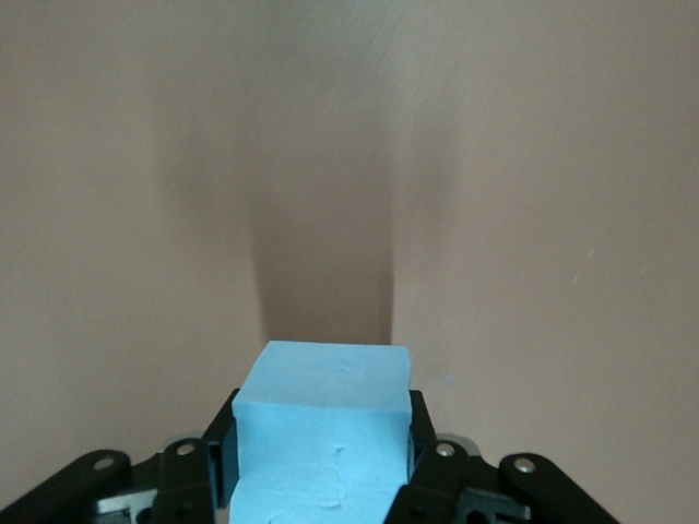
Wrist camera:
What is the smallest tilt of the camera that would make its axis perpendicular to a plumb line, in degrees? approx. 80°
